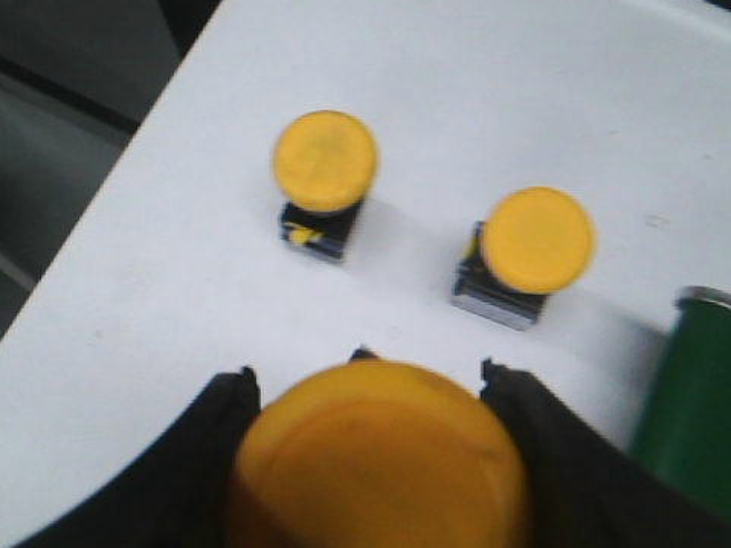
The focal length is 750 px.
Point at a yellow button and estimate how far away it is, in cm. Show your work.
Location: (325, 154)
Opposite edges: (273, 161), (376, 161)
Span in the image = 376 - 273 = 103 px
True span ≈ 3.6 cm
Distance = focal length * true span / span in the image = 750 * 3.6 / 103 = 26.2 cm
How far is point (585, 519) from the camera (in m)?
0.082
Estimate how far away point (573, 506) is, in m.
0.085
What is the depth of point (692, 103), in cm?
35.3
